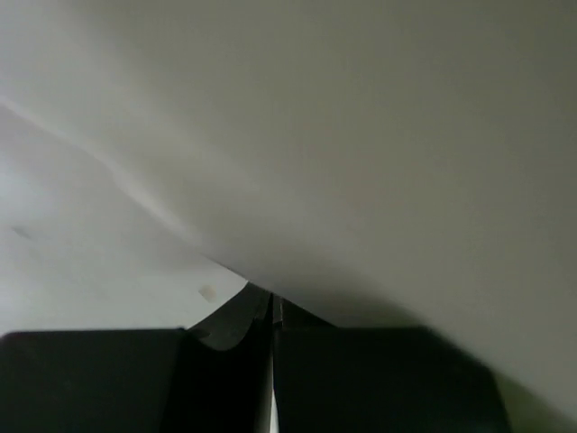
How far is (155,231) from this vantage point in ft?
0.459

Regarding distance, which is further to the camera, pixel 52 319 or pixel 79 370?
pixel 52 319

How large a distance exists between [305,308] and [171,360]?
62mm

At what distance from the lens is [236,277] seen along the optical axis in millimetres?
152

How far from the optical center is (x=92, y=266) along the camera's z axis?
134 mm

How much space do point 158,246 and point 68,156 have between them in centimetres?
4.6

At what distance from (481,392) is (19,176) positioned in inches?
5.82

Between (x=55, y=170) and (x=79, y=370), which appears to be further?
(x=55, y=170)

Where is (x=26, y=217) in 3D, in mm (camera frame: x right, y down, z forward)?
(-94, 0, 125)

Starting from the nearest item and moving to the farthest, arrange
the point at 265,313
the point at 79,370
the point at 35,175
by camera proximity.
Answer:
the point at 79,370, the point at 265,313, the point at 35,175

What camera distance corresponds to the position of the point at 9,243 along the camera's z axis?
0.124 m

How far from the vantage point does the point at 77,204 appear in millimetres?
130

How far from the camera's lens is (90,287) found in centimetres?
13.4

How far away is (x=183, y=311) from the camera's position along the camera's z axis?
0.146 meters

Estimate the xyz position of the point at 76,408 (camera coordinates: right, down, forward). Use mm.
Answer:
(-18, 16, 30)

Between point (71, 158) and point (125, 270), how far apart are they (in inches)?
1.80

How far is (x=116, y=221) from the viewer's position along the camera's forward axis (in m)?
0.135

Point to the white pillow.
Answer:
(361, 135)
